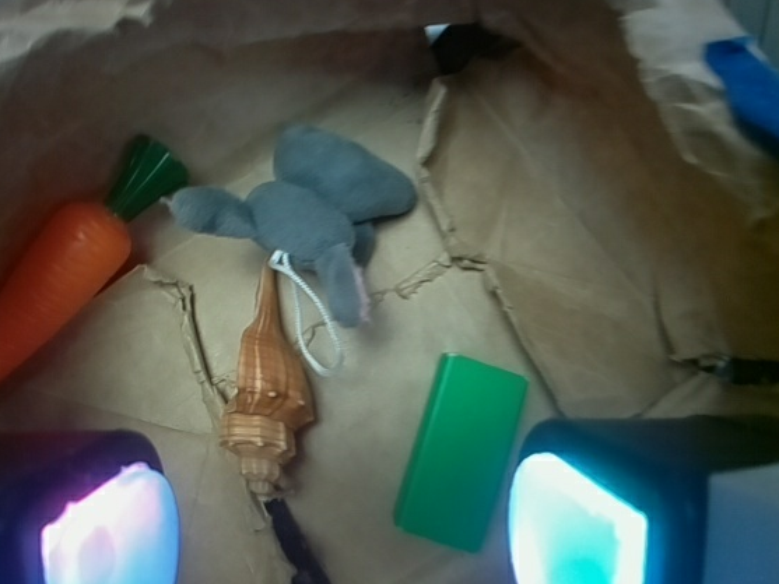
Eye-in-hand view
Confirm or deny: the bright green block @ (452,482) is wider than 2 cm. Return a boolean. True
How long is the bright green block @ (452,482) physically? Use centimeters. 6.1
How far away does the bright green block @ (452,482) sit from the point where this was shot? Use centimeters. 15.1
